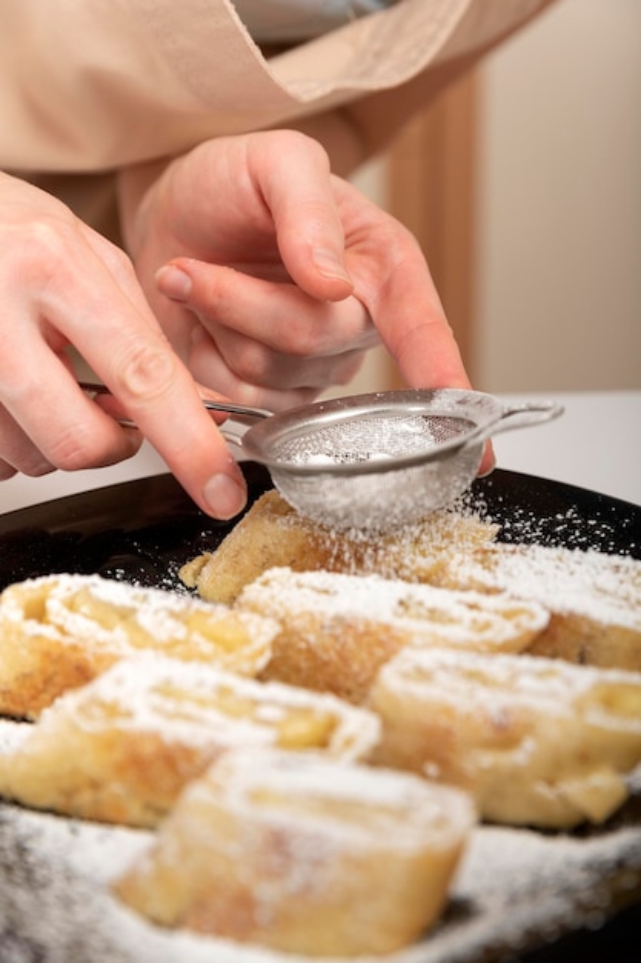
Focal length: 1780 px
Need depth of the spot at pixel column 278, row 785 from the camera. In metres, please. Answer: 0.356 m
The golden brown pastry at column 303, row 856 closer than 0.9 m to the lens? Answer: yep
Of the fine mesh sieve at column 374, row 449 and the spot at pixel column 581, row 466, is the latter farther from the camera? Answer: yep
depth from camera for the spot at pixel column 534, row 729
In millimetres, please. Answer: 381 mm
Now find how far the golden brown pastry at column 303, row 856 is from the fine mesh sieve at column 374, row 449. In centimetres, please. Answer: 17.1 cm
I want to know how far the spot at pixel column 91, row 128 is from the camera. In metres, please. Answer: 0.657 m
